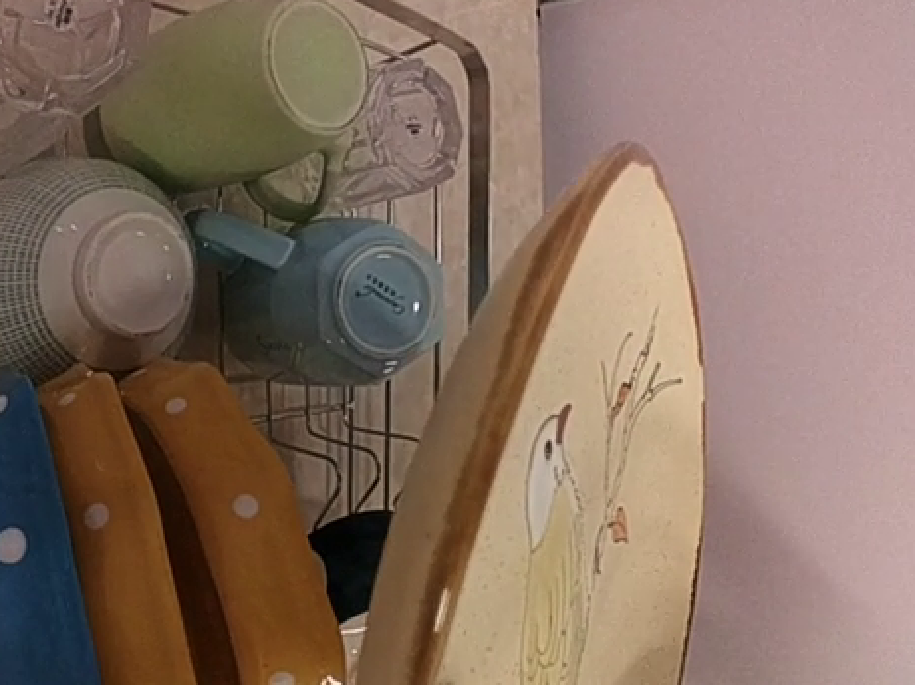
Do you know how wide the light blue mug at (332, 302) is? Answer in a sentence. The span of the light blue mug at (332, 302) from edge to edge is 70 millimetres.
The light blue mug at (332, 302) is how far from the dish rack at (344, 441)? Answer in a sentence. The dish rack at (344, 441) and the light blue mug at (332, 302) sit about 208 millimetres from each other.
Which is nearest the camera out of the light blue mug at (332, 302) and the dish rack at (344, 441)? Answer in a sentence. Of the light blue mug at (332, 302) and the dish rack at (344, 441), the camera is closer to the light blue mug.
